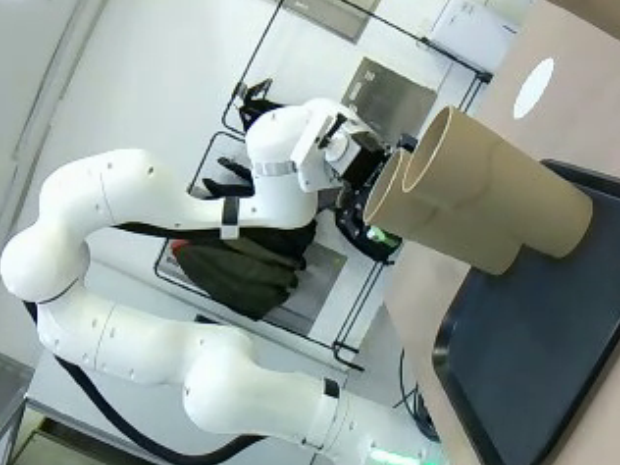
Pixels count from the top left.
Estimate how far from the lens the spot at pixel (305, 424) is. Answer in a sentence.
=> That's 1.03m.
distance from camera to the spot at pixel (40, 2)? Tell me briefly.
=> Close to 3.51m.
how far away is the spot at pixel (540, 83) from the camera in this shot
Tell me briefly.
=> 0.92m.
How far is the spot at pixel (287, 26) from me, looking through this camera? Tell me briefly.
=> Maybe 4.22m.
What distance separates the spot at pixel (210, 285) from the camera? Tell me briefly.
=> Approximately 4.35m.
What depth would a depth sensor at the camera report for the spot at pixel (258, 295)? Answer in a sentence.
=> It's about 4.35m away.
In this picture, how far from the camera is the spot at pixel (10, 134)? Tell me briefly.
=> Roughly 3.88m from the viewpoint.
